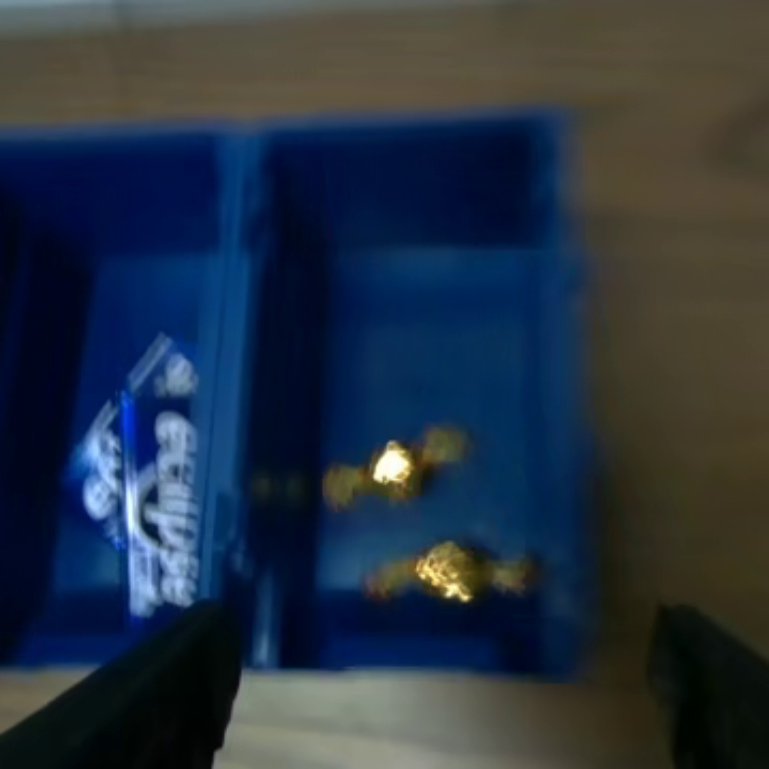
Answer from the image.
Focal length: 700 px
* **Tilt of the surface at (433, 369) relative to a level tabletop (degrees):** 1
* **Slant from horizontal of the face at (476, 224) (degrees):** 87
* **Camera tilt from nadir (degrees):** 17
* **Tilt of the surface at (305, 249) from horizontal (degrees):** 87
